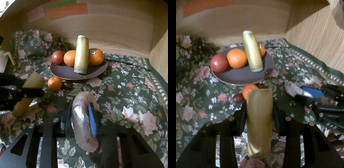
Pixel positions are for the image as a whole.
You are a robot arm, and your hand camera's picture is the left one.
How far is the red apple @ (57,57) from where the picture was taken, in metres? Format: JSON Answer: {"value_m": 0.249}
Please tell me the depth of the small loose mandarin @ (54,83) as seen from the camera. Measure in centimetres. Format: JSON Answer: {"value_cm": 17.6}
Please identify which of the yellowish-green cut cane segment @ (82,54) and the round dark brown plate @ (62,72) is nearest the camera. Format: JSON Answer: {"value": "yellowish-green cut cane segment"}
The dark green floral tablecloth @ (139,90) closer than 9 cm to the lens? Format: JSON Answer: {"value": false}
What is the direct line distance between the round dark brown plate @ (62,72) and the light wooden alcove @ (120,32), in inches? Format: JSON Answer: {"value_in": 12.1}
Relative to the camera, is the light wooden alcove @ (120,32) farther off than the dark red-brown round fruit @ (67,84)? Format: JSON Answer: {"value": true}
